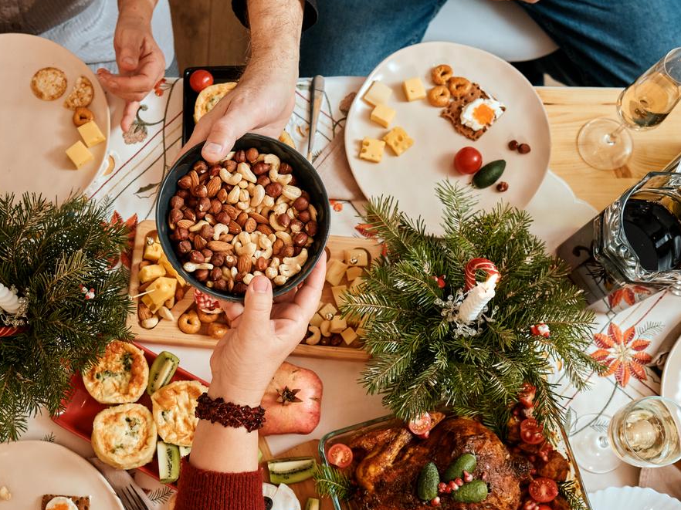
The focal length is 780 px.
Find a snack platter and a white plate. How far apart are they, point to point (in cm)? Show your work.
Snack platter: pixel (208, 332), depth ≈ 103.4 cm
White plate: pixel (442, 134), depth ≈ 109.9 cm
Gap across the image ≈ 42.8 cm
Depth gap = 109.9 − 103.4 = 6.5 cm
Total distance = √(gap across the image² + depth gap²) = √(42.8² + 6.5²) = 43.3 cm
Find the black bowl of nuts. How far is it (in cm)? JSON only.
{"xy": [243, 217], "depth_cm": 88.4}
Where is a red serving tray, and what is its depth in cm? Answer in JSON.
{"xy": [91, 408], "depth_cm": 100.9}
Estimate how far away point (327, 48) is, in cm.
134.6
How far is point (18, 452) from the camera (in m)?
0.996
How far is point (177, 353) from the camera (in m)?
1.046
